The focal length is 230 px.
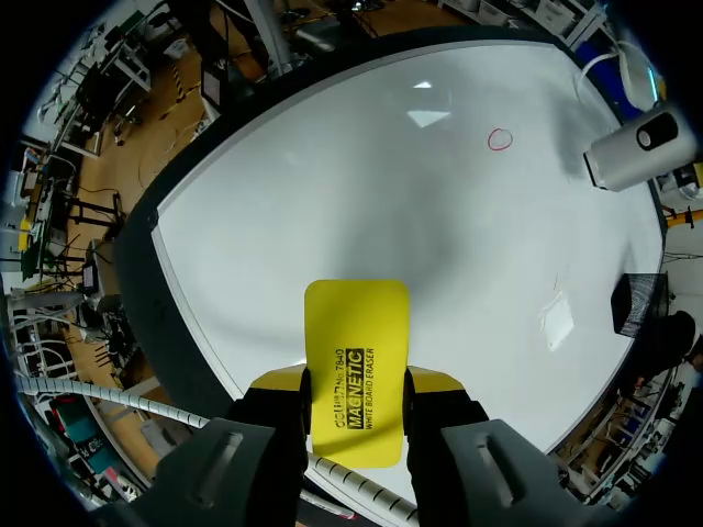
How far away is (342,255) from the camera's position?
0.185m

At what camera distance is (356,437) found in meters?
0.087

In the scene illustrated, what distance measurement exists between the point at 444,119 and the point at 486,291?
170 millimetres

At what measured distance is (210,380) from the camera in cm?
19.1

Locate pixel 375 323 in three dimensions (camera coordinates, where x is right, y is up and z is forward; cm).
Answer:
(0.7, -2.2, 9.3)

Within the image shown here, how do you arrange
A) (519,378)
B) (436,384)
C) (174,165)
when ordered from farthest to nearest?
(174,165) > (519,378) > (436,384)

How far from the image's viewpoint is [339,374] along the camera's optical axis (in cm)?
9.1

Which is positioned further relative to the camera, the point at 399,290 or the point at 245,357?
the point at 245,357

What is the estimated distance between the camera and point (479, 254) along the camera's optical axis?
0.594 ft

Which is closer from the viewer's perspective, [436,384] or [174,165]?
[436,384]

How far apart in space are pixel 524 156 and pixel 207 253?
342mm

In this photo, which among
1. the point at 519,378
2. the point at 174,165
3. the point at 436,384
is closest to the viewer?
the point at 436,384

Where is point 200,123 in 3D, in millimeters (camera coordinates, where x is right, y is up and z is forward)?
(-893, 827, 896)

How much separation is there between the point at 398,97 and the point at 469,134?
0.081 m

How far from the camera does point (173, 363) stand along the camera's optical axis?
194 millimetres

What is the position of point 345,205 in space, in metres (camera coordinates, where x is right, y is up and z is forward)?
(-0.010, 0.052, 0.185)

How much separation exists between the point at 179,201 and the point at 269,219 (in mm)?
125

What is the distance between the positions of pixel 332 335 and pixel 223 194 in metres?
0.183

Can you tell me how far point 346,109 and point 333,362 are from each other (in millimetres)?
216

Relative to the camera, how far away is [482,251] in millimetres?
181

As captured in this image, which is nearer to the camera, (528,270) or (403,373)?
(403,373)

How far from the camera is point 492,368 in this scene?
0.588 feet

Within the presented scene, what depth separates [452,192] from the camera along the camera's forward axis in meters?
0.182
